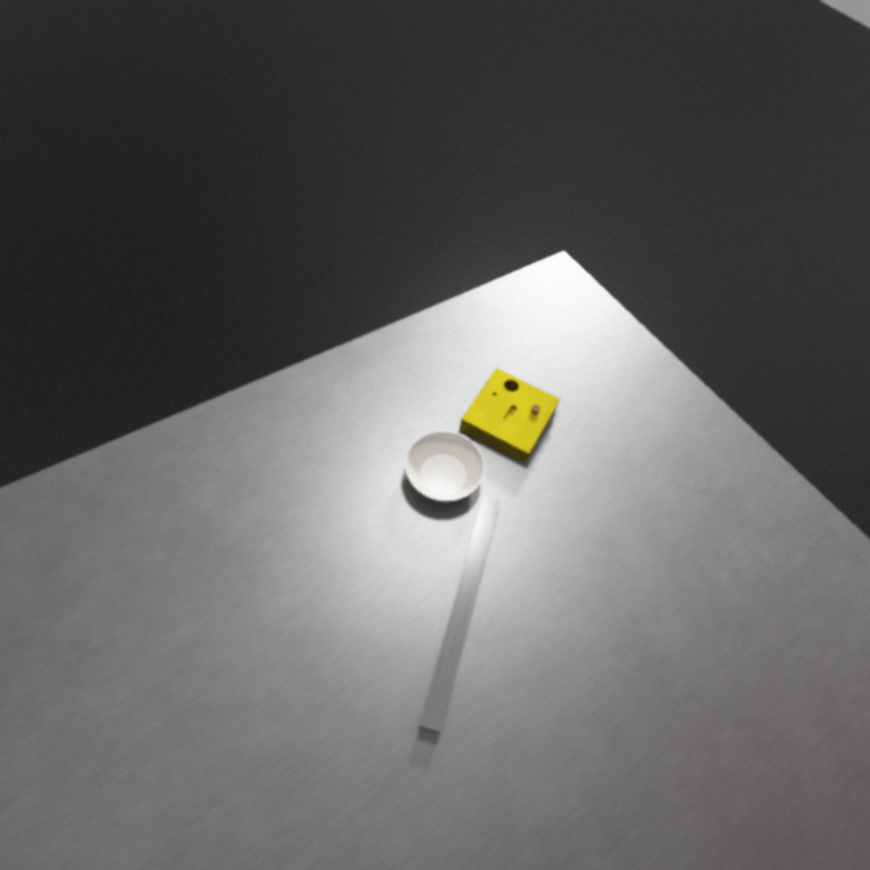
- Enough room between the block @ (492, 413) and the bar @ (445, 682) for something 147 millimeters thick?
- No.
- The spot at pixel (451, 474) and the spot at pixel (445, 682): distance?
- Roughly 241 millimeters.
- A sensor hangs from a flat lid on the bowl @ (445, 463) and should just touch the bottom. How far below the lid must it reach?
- Roughly 25 millimeters.
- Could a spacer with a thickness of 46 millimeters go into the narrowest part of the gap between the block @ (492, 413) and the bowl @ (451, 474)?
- No.
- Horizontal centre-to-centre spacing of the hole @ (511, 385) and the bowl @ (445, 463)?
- Roughly 154 millimeters.
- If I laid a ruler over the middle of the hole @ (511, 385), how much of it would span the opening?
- Roughly 21 millimeters.
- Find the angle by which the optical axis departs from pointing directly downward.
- Roughly 33°.
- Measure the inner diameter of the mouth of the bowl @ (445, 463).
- Roughly 92 millimeters.
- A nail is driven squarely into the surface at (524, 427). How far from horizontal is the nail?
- Roughly 90°.
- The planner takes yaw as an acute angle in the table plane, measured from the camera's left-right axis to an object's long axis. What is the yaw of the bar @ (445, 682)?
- Roughly 74°.
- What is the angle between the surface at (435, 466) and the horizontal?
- Roughly 1°.
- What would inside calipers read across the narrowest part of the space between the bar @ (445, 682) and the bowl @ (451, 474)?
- Roughly 13 millimeters.
